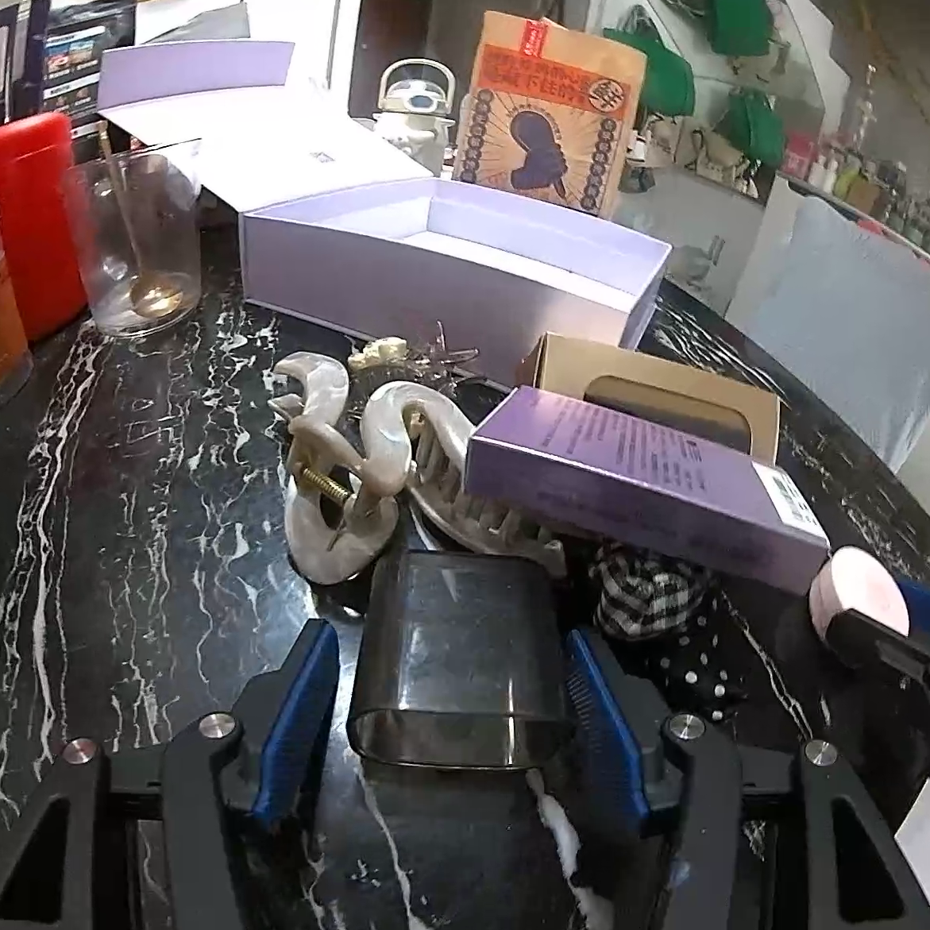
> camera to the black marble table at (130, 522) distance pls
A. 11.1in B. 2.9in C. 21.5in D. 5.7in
D
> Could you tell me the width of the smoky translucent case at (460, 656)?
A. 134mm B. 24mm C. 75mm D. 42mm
D
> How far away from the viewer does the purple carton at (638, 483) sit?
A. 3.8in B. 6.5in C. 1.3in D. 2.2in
A
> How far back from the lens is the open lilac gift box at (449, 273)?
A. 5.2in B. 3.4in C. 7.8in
C
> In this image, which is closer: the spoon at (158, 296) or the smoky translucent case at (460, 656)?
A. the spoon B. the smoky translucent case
B
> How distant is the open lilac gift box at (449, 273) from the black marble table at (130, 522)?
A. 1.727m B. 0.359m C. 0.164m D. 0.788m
C
